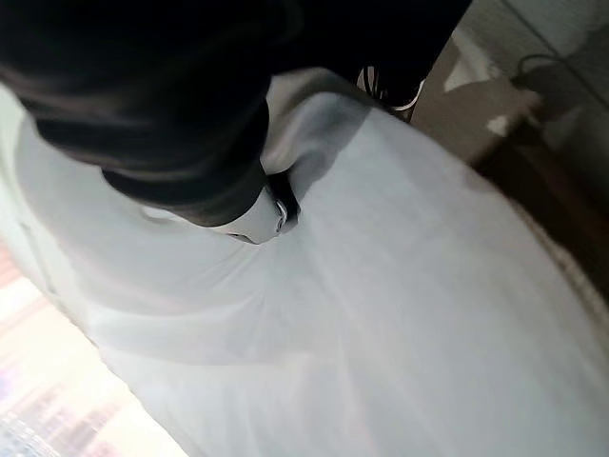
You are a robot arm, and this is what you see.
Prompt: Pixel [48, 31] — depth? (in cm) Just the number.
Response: 4.9

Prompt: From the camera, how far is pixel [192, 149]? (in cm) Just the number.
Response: 8.3

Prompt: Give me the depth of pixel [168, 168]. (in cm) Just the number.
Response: 8.8

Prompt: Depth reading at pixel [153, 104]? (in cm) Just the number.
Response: 6.7

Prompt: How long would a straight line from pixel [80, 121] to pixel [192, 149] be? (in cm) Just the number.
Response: 2.7

